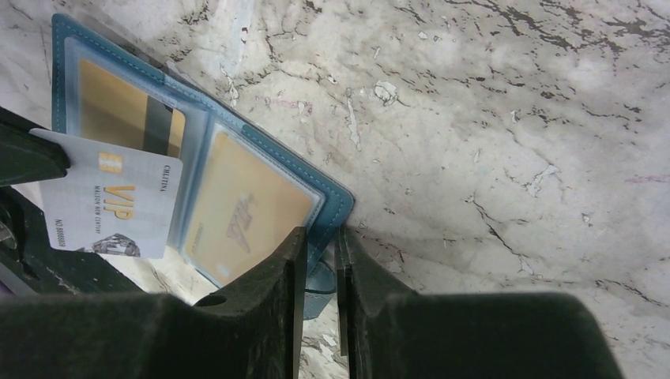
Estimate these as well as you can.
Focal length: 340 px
the surface at <461, 195> depth from viewpoint ... 12 centimeters
nearer to lens (the surface at <67, 264> / the surface at <609, 131>) ... The surface at <609, 131>
the surface at <67, 264> → the surface at <374, 174> length ... 30 centimeters
the surface at <99, 81> vs the surface at <374, 174> depth delta ... 2 centimeters
the surface at <339, 347> camera distance ... 18 centimeters
the surface at <339, 347> → the surface at <461, 195> length ... 11 centimeters
point-to-point distance the surface at <609, 131>–the surface at <33, 151> ... 19 centimeters
the surface at <33, 151> distance to camera ... 13 centimeters
